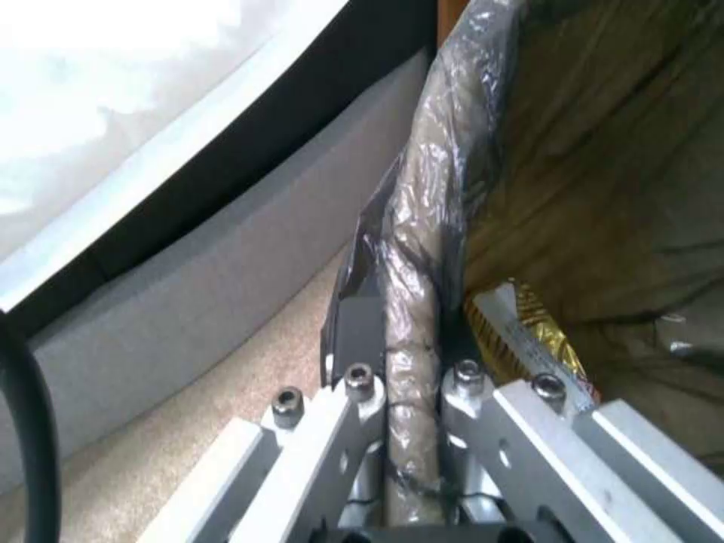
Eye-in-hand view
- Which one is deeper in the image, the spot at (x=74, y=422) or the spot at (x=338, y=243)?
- The spot at (x=338, y=243).
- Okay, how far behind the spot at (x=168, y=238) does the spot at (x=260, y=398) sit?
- 9cm.
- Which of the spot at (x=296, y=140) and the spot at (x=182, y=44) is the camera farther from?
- The spot at (x=296, y=140).
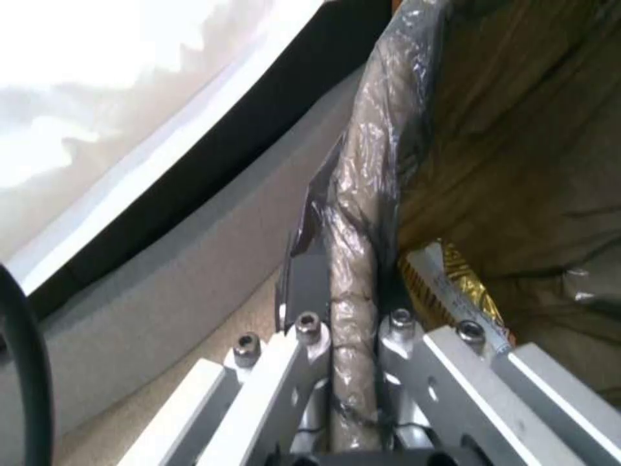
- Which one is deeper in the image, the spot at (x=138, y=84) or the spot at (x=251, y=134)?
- The spot at (x=251, y=134).
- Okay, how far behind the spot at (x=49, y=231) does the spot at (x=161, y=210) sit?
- 12cm.
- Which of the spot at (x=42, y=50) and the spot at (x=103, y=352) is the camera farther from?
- The spot at (x=103, y=352).
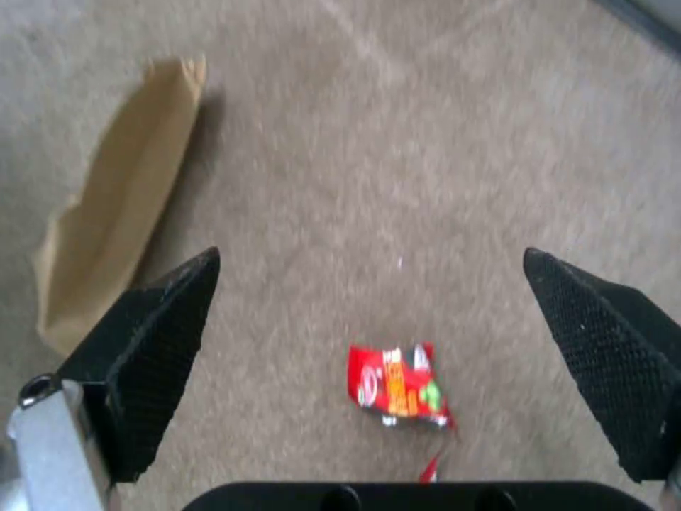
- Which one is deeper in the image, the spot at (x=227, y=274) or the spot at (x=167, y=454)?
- The spot at (x=227, y=274).
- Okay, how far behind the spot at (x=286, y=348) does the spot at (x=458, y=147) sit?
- 7cm.
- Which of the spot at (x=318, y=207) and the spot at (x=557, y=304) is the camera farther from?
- The spot at (x=318, y=207).
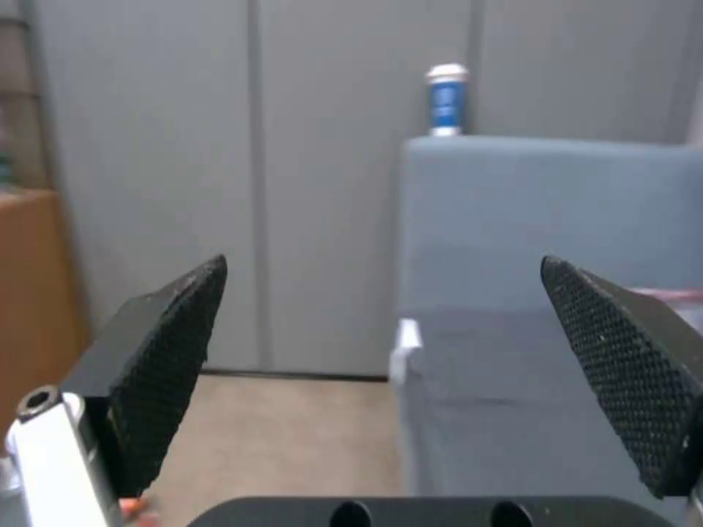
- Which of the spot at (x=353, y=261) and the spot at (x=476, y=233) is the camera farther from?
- The spot at (x=353, y=261).
